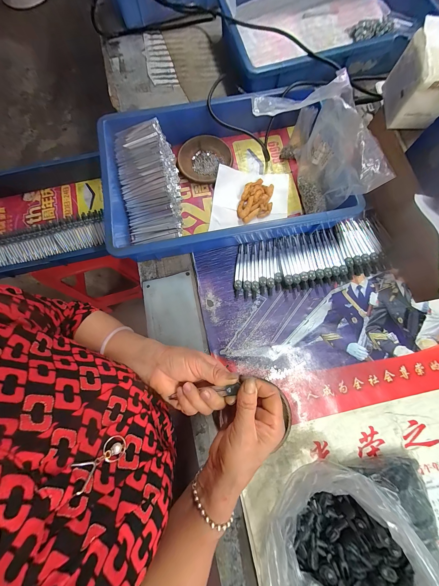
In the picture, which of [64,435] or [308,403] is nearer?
[64,435]

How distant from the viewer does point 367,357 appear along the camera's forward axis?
1.237 feet

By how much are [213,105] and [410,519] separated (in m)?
0.71

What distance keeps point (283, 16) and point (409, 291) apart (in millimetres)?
715

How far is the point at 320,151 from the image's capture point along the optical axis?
1.191 ft

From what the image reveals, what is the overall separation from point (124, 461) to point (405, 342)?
1.513ft

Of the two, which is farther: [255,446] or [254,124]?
[254,124]

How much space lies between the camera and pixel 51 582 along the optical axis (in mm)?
141

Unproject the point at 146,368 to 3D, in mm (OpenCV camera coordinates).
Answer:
(-98, 101, 288)

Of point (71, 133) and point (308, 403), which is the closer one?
point (308, 403)

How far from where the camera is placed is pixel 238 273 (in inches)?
16.18

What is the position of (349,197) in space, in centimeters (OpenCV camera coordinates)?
(22.1, -16.2, 36.3)

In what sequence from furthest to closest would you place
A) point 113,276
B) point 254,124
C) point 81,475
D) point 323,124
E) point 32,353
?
point 113,276, point 254,124, point 323,124, point 32,353, point 81,475

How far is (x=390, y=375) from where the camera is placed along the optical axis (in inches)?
14.48

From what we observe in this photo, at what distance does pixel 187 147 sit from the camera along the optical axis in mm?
454

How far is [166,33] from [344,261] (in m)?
0.71

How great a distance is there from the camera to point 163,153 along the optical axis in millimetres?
397

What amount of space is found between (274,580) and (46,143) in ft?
6.03

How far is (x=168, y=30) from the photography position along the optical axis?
1.771 ft

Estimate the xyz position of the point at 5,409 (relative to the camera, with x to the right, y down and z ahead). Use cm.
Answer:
(-16.6, 9.1, 16.7)

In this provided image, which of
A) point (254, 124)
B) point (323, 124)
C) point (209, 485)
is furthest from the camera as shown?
point (254, 124)

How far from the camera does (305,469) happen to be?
307mm

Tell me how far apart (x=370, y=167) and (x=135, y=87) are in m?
0.55
